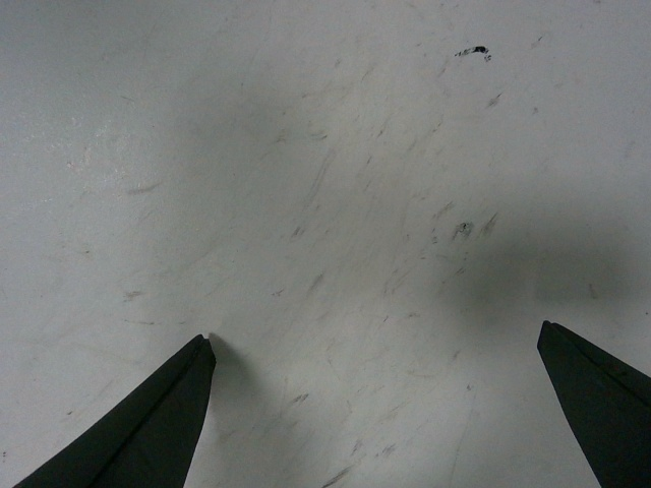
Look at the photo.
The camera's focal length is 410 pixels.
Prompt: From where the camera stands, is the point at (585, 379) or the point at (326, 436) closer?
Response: the point at (585, 379)

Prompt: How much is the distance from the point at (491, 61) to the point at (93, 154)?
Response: around 10.5 cm

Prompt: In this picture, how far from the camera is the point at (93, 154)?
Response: around 9.3 cm

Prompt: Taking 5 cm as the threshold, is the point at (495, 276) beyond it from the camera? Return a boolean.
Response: true

